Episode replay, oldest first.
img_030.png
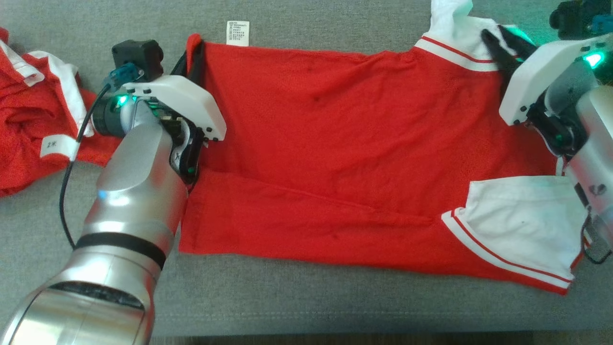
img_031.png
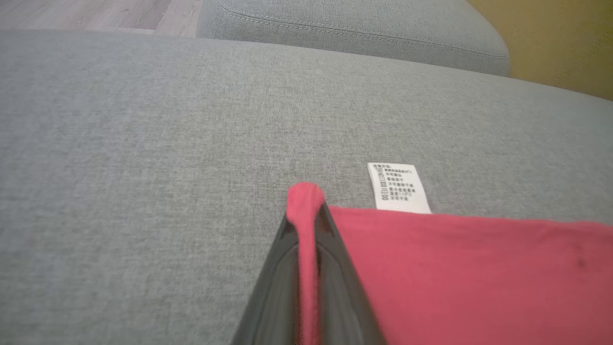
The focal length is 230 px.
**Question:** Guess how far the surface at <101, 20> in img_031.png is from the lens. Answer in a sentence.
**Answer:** I'd estimate 81.1 centimeters.

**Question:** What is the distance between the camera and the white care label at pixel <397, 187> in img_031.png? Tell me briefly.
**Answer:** Roughly 11.4 centimeters.

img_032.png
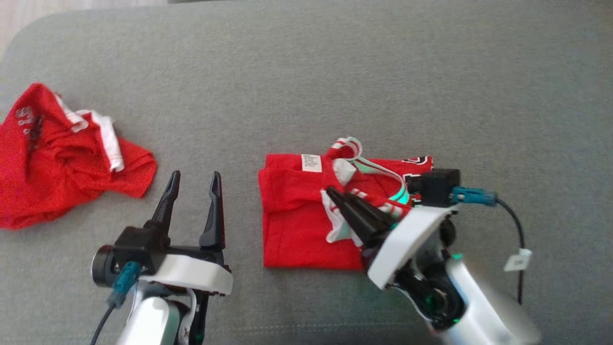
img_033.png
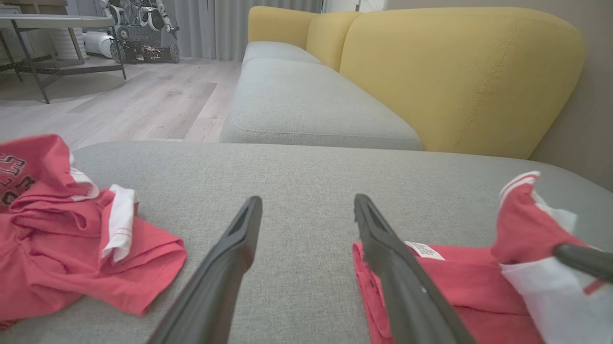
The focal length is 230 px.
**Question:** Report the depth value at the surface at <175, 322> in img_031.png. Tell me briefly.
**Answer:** Somewhere near 7.1 centimeters.

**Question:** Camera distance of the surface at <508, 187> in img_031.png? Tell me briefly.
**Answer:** About 12.6 centimeters.

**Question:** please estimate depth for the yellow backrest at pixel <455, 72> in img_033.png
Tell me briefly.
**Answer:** Roughly 60.5 centimeters.

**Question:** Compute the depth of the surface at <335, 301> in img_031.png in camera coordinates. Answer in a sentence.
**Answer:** The depth is 6.0 centimeters.

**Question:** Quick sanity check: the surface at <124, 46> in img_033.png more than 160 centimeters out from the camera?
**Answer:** yes

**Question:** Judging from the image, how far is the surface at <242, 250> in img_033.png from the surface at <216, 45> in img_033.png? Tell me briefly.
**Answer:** Close to 379.8 centimeters.

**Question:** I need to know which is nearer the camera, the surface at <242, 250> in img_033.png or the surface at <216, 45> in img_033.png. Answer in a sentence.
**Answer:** The surface at <242, 250> in img_033.png is the nearer one.

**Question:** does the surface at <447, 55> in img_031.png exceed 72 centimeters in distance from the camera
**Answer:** no

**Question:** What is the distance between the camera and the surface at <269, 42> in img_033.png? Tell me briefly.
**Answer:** Estimated at 246.5 centimeters.

